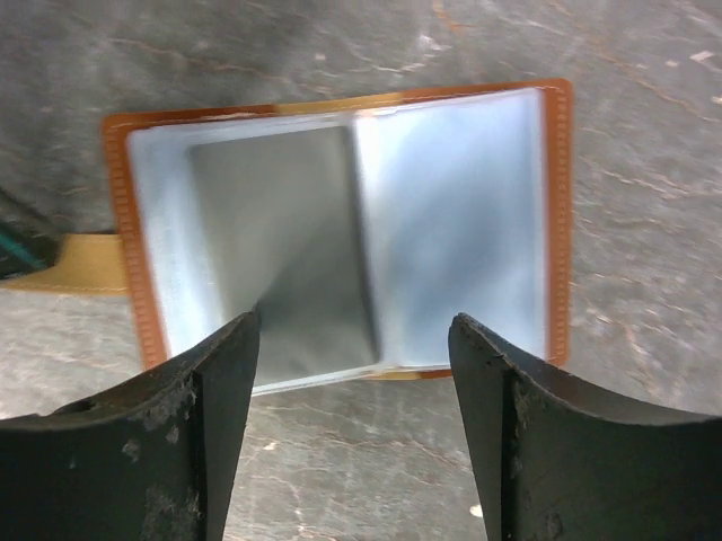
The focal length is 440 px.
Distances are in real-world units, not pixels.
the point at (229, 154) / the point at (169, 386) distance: 9 cm.
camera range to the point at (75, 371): 16 cm.
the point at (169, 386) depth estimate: 9 cm.
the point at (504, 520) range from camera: 10 cm.
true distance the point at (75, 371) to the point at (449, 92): 17 cm.
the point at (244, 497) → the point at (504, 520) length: 12 cm.
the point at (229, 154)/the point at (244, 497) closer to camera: The point at (229, 154).
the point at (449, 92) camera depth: 16 cm.
